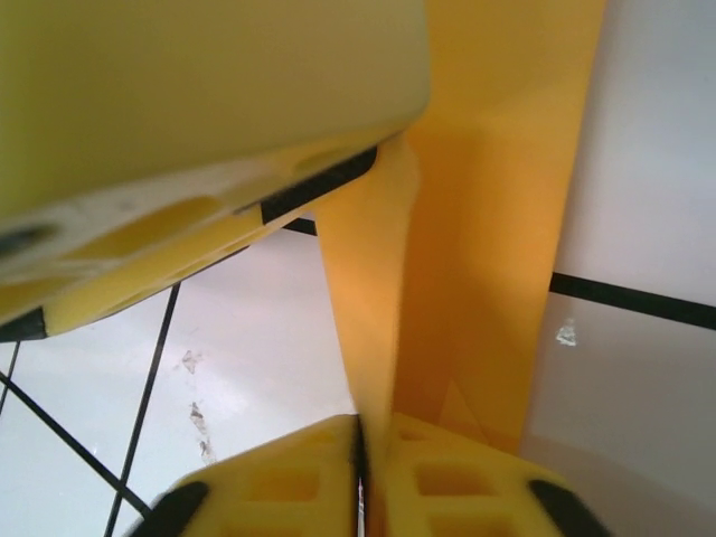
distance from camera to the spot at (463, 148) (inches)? 3.7 inches
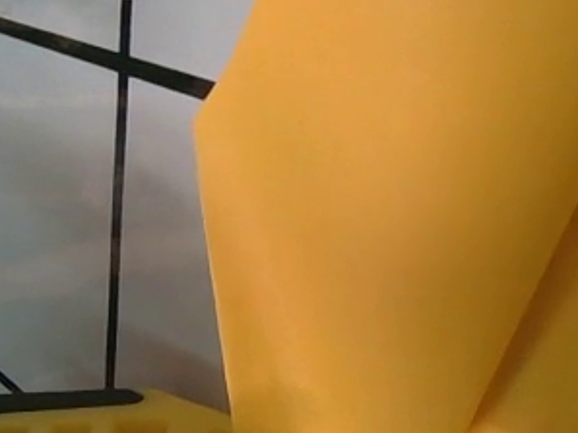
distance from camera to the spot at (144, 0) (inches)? 6.1 inches
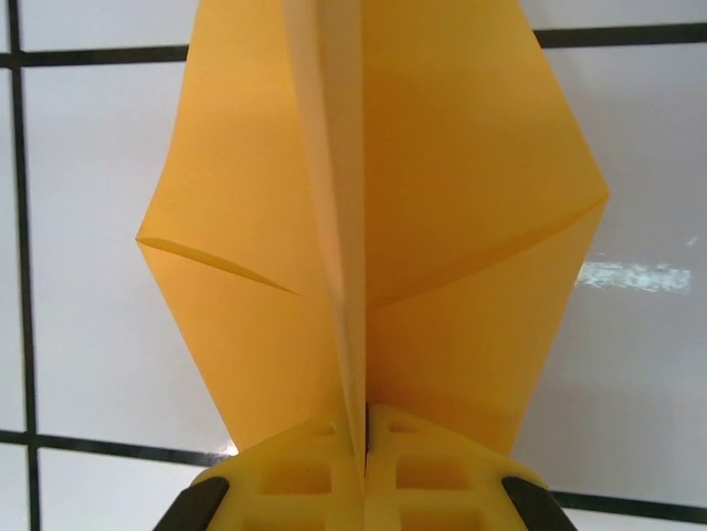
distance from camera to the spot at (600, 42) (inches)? 3.6 inches
